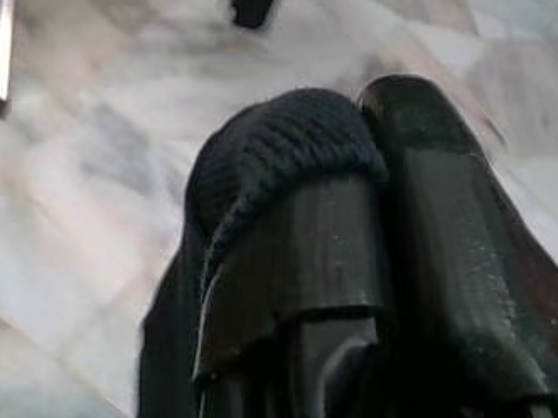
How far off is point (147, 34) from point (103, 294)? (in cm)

That's roughly 50.3 cm.

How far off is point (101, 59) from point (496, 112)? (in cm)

That's roughly 70.4 cm.

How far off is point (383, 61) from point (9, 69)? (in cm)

That's roughly 65.3 cm.

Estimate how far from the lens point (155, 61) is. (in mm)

Estimated at 1130 mm.

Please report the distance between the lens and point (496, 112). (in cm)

Close to 123.5 cm.

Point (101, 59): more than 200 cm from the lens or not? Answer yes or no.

no

